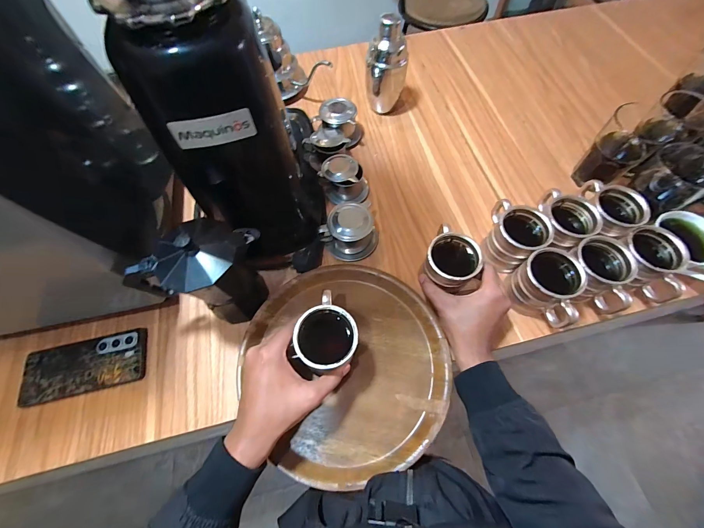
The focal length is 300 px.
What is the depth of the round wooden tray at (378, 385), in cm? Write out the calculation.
Opposite edges: (345, 263), (345, 492)
Actual size across the line of sight ≈ 33.1 cm
Size in pixels = 492 - 263 = 229 px
Depth = focal length * actual size / size in pixels = 300 * 33.1 / 229 = 43.4 cm
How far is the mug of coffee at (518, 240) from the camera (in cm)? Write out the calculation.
Opposite edges: (507, 199), (507, 273)
Actual size across the line of sight ≈ 11.8 cm
Size in pixels = 273 - 199 = 74 px
Depth = focal length * actual size / size in pixels = 300 * 11.8 / 74 = 47.8 cm
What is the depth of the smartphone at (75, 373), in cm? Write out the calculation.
Opposite edges: (20, 382), (146, 352)
Actual size across the line of sight ≈ 18.9 cm
Size in pixels = sqrt((146 - 20)^2 + (382 - 352)^2) = 130 px
Depth = focal length * actual size / size in pixels = 300 * 18.9 / 130 = 43.6 cm
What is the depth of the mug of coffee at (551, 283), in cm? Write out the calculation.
Opposite edges: (506, 281), (587, 281)
Actual size across the line of sight ≈ 12.0 cm
Size in pixels = 587 - 506 = 81 px
Depth = focal length * actual size / size in pixels = 300 * 12.0 / 81 = 44.4 cm
